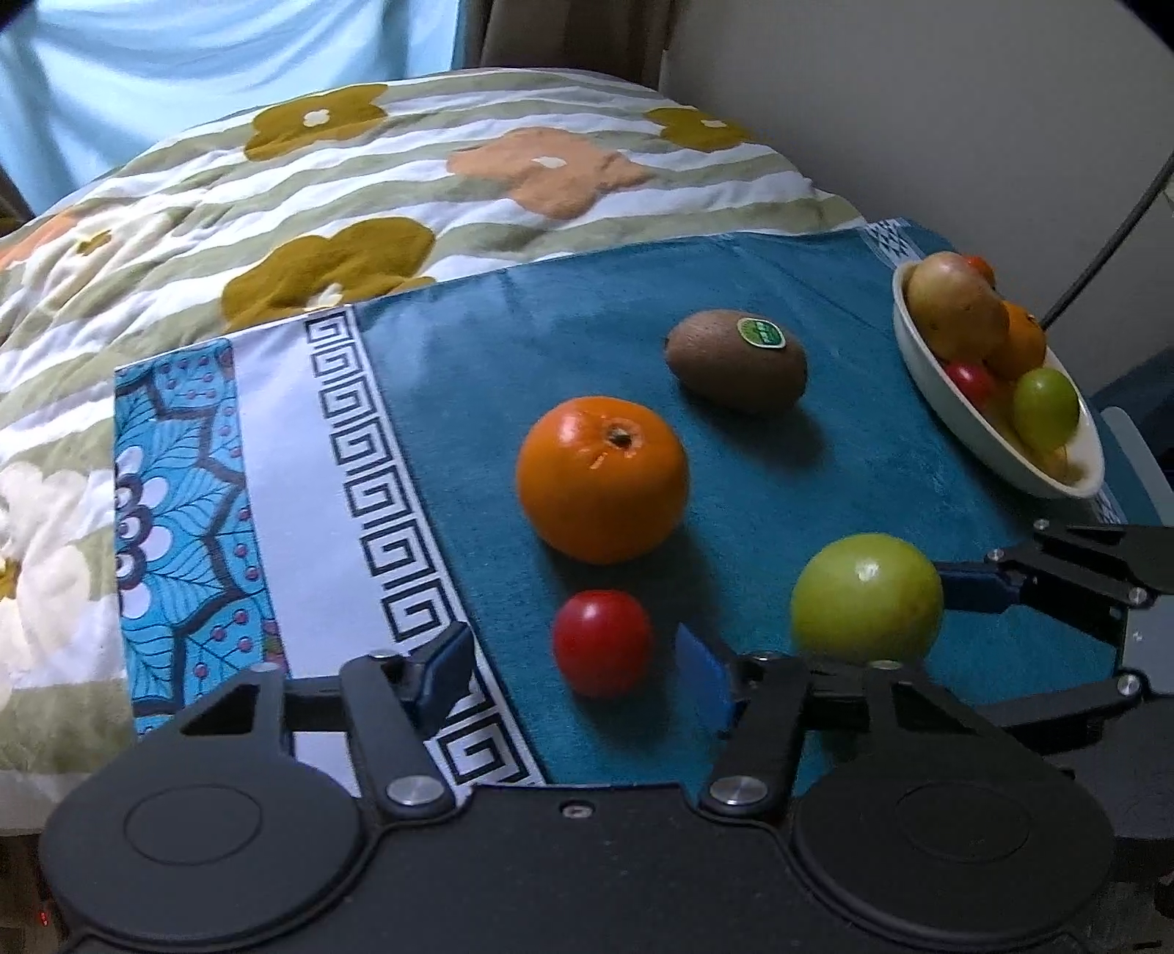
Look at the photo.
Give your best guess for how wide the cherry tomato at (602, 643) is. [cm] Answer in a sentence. Measured across, the cherry tomato at (602, 643) comes to 3.1 cm.
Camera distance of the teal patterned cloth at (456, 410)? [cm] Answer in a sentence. From the lens, the teal patterned cloth at (456, 410) is about 22.0 cm away.
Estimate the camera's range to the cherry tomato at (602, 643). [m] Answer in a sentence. From the viewpoint of this photo, the cherry tomato at (602, 643) is 0.158 m away.
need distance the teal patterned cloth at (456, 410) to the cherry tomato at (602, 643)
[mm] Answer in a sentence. The distance separating the teal patterned cloth at (456, 410) and the cherry tomato at (602, 643) is roughly 116 mm.
